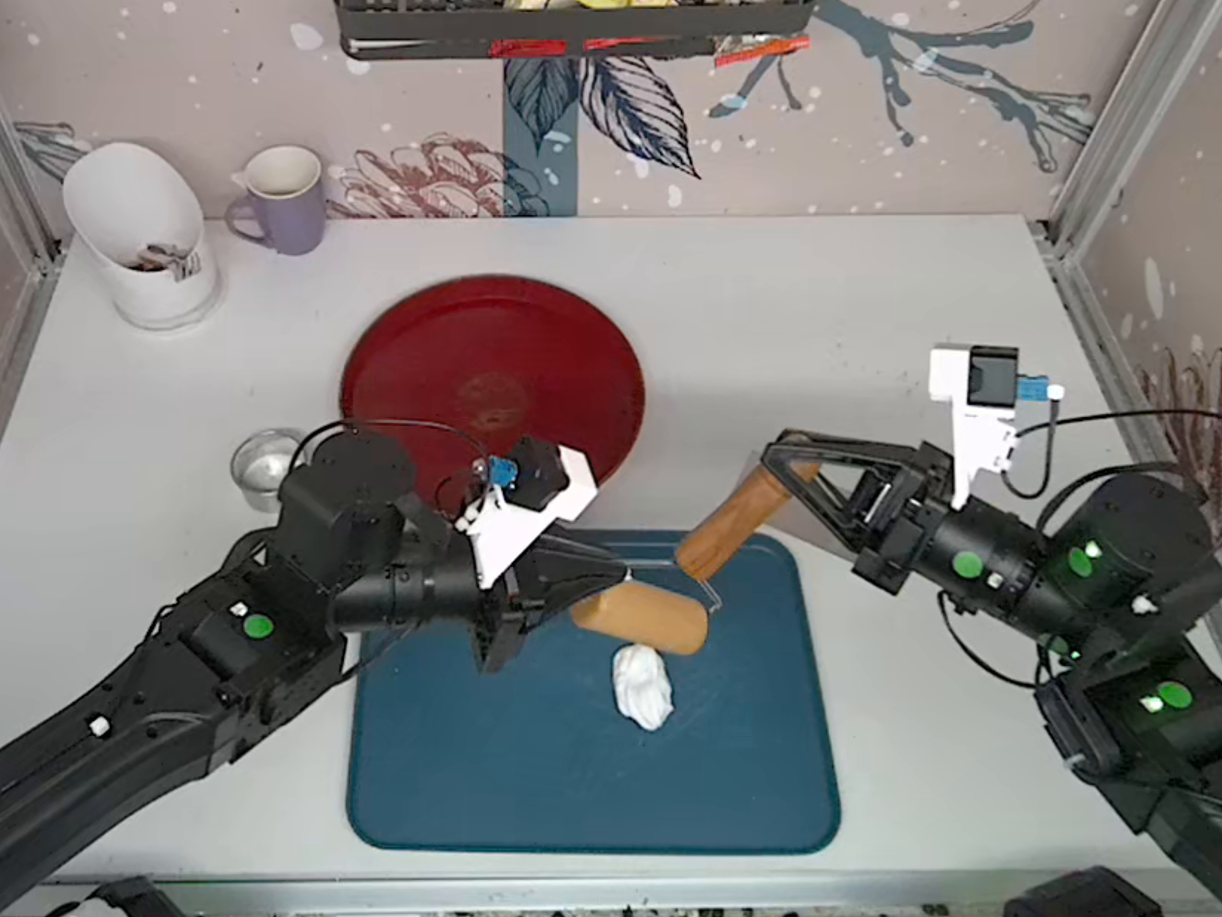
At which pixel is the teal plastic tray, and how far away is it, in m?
(678, 698), 0.877 m
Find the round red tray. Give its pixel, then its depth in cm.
(456, 373), 111.2 cm
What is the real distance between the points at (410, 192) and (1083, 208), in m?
0.770
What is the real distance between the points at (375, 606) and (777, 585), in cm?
46.0
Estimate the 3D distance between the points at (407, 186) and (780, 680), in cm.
67.0
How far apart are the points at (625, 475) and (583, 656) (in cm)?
18.4
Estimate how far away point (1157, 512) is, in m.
0.545
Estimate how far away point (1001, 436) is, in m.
0.617
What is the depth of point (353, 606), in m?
0.617
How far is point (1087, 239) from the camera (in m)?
1.255
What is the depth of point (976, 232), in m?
1.240
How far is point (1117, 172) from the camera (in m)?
1.186
